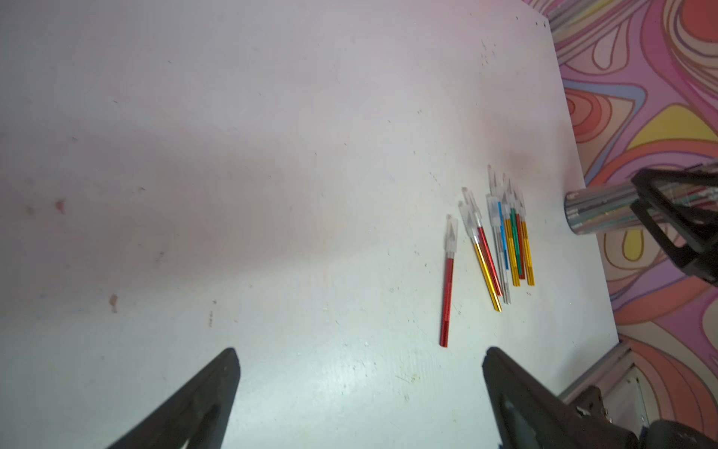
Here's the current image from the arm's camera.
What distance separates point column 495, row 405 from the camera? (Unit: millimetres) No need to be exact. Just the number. 87
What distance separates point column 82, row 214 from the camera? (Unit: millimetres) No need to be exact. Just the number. 155
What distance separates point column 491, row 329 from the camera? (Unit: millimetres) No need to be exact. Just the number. 329
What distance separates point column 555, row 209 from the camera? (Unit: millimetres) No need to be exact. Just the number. 468
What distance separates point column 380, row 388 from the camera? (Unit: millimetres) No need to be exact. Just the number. 237
